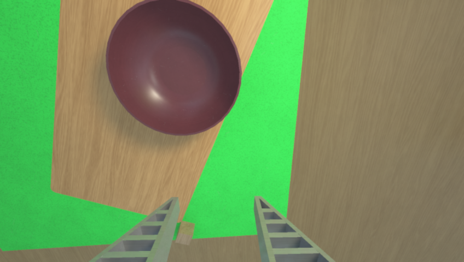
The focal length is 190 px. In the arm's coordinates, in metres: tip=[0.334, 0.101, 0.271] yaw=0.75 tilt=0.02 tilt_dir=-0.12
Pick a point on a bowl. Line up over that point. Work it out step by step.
Bowl: at (173, 66)
Where the gripper would land: (221, 109)
Gap right in the picture ≈ -0.073 m
Gap up in the picture ≈ 0.060 m
Picture right, in the arm's axes = (cos(yaw), sin(yaw)) = (cos(0.75), sin(0.75)) = (0.732, 0.682)
Picture up, in the arm's axes = (-sin(yaw), cos(yaw)) = (-0.682, 0.732)
Move = gap right × picture right + gap up × picture up = -0.073 × (0.732, 0.682) + 0.060 × (-0.682, 0.732) = (-0.094, -0.006) m
Target = tip + move = (0.334, 0.101) + (-0.094, -0.006) = (0.240, 0.095) m
Distance to move = √((-0.094)² + (-0.006)²) = 0.094 m
Lined up before moving (within 0.02 m)? 0.094 ≥ 0.02, so no
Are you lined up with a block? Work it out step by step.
Block: at (185, 233)
Where the gripper would land: (221, 109)
Gap right in the picture ≈ -0.079 m
Gap up in the picture ≈ -0.274 m
Picture right, in the arm's axes = (cos(yaw), sin(yaw)) = (cos(0.75), sin(0.75)) = (0.732, 0.682)
Picture up, in the arm's axes = (-sin(yaw), cos(yaw)) = (-0.682, 0.732)
Move = gap right × picture right + gap up × picture up = -0.079 × (0.732, 0.682) + (-0.274) × (-0.682, 0.732) = (0.129, -0.254) m
Target = tip + move = (0.334, 0.101) + (0.129, -0.254) = (0.463, -0.153) m
Distance to move = √(0.129² + (-0.254)²) = 0.285 m
Lined up (within 0.02 m)? 0.285 ≥ 0.02, so no
